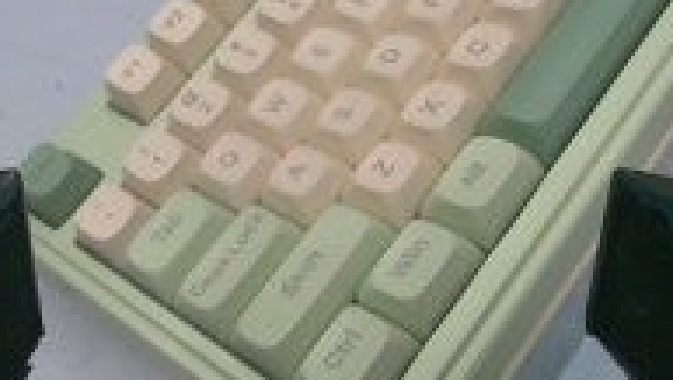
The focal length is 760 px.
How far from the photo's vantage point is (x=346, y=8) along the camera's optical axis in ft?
0.672

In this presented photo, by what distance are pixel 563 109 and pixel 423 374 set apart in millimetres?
65

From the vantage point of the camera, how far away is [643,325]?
97mm

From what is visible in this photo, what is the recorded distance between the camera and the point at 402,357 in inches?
5.88

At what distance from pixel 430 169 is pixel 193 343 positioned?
0.066 meters

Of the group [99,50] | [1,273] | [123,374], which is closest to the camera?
[1,273]

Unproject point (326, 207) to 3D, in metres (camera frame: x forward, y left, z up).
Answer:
(0.176, 0.003, -0.004)

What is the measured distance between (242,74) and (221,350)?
2.94 inches

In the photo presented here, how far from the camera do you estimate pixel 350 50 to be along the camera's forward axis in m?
0.197

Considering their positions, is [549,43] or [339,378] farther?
[549,43]

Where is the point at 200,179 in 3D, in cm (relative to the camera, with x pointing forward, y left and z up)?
(18.9, 3.4, 0.2)

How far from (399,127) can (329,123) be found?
0.017 m

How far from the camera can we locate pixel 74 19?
1.029 ft

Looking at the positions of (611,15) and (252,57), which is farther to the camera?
(252,57)

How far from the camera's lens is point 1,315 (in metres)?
0.089

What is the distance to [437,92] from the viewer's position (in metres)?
0.179

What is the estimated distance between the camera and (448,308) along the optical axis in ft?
0.511

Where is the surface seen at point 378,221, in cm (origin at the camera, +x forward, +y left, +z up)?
(16.6, -0.9, -0.7)

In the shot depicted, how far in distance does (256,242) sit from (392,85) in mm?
51

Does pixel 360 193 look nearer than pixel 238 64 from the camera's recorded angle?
Yes

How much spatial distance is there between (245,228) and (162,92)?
0.058 m

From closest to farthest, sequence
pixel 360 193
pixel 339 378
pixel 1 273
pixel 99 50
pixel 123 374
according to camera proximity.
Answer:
1. pixel 1 273
2. pixel 339 378
3. pixel 360 193
4. pixel 123 374
5. pixel 99 50

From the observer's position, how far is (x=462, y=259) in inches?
6.11
